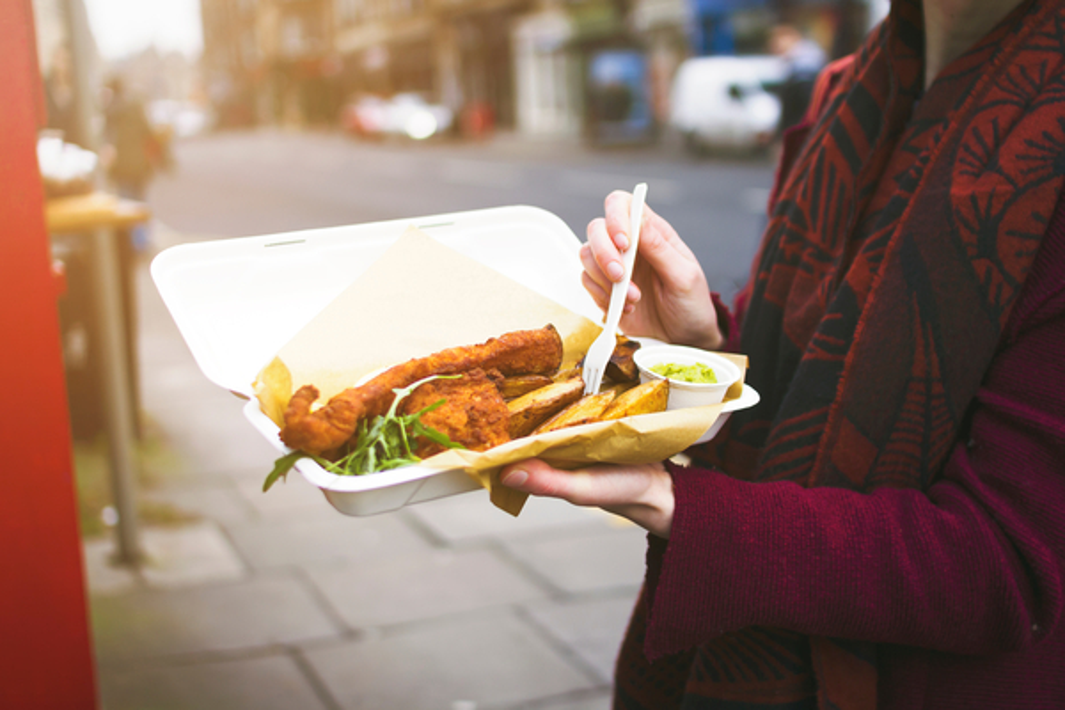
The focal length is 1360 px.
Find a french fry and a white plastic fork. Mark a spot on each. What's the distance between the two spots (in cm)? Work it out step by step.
French fry: at (579, 412), depth ≈ 78.6 cm
White plastic fork: at (616, 300), depth ≈ 85.5 cm
Gap in the image plane ≈ 7.2 cm
Depth gap = 85.5 - 78.6 = 6.9 cm
Distance = √(gap in the image plane² + depth gap²) = √(7.2² + 6.9²) = 10.0 cm
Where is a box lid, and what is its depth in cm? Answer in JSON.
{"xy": [325, 263], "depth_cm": 86.5}
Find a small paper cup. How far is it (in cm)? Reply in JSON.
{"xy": [687, 387], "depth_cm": 81.4}
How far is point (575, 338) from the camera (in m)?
0.918
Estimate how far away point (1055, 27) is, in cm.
80.4
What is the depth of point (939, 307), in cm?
80.6
